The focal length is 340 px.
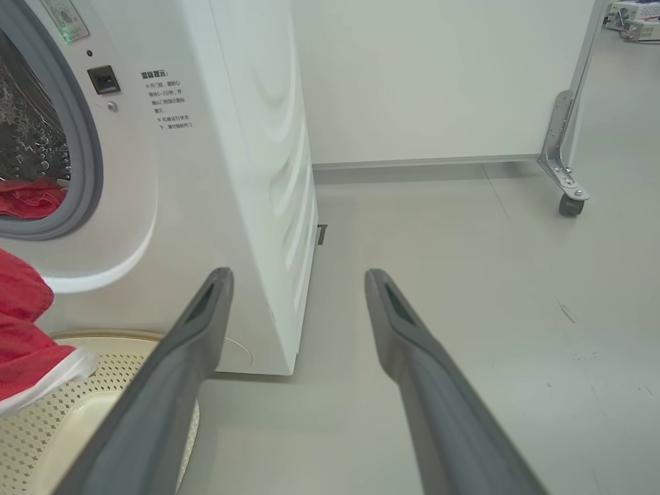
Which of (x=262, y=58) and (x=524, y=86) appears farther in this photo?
(x=524, y=86)

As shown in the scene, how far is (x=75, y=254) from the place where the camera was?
379 mm

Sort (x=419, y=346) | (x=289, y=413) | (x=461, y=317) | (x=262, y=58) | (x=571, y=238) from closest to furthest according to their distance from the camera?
(x=419, y=346), (x=262, y=58), (x=289, y=413), (x=461, y=317), (x=571, y=238)

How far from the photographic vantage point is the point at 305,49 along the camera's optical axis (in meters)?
0.761

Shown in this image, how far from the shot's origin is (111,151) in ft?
0.977

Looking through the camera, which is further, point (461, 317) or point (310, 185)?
point (310, 185)

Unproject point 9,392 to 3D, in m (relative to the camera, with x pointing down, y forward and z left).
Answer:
(0.122, 0.234, 0.271)

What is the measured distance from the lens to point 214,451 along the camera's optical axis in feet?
1.460

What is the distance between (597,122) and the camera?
119.8cm

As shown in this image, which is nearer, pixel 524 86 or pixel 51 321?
pixel 51 321

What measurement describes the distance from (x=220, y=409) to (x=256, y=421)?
0.065 meters

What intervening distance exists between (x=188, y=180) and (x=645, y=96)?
171.5 centimetres

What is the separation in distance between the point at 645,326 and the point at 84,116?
822 mm

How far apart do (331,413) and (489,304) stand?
0.348m

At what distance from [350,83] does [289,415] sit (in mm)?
714

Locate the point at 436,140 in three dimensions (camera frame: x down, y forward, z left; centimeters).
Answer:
(-26.3, 88.5, -25.5)

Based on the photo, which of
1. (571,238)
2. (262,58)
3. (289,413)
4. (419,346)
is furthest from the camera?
(571,238)

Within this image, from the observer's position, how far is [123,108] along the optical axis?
0.272m

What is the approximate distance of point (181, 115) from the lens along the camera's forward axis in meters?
0.260

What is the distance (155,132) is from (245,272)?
16.5cm

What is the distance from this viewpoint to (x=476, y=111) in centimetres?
84.1

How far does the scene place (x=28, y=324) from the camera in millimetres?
254

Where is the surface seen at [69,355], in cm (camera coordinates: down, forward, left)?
(9.9, 26.8, 24.0)
